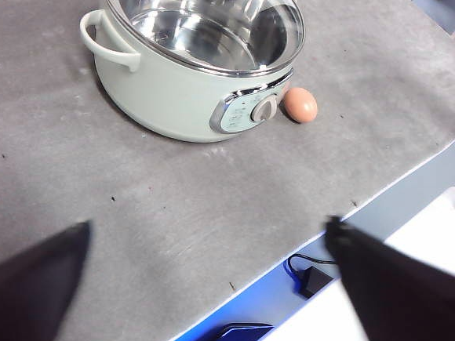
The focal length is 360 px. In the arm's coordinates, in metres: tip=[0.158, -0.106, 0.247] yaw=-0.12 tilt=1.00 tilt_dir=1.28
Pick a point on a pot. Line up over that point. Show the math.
Pot: at (172, 85)
Spot straight below the gripper: (140, 339)
Offset right in the picture ≈ -0.001 m
Offset up in the picture ≈ 0.219 m
Picture right, in the arm's axes = (cos(yaw), sin(yaw)) = (cos(-0.12), sin(-0.12)) = (0.993, -0.120)
Picture up, in the arm's axes = (-sin(yaw), cos(yaw)) = (0.120, 0.993)
Move = offset right × picture right + offset up × picture up = -0.001 × (0.993, -0.120) + 0.219 × (0.120, 0.993) = (0.025, 0.218) m
Goal = tip + move = (0.158, -0.106) + (0.025, 0.218) = (0.183, 0.112) m
Distance to move = √(0.025² + 0.218²) = 0.219 m
Already lined up (within 0.02 m)? 0.219 ≥ 0.02, so no
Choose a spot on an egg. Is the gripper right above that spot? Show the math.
Egg: at (300, 103)
Spot straight below the gripper: (140, 339)
Offset right in the picture ≈ 0.196 m
Offset up in the picture ≈ 0.312 m
Picture right, in the arm's axes = (cos(yaw), sin(yaw)) = (cos(-0.12), sin(-0.12)) = (0.993, -0.120)
Picture up, in the arm's axes = (-sin(yaw), cos(yaw)) = (0.120, 0.993)
Move = offset right × picture right + offset up × picture up = 0.196 × (0.993, -0.120) + 0.312 × (0.120, 0.993) = (0.232, 0.286) m
Goal = tip + move = (0.158, -0.106) + (0.232, 0.286) = (0.390, 0.180) m
Distance to move = √(0.232² + 0.286²) = 0.368 m
Lined up (within 0.02 m)? 0.368 ≥ 0.02, so no
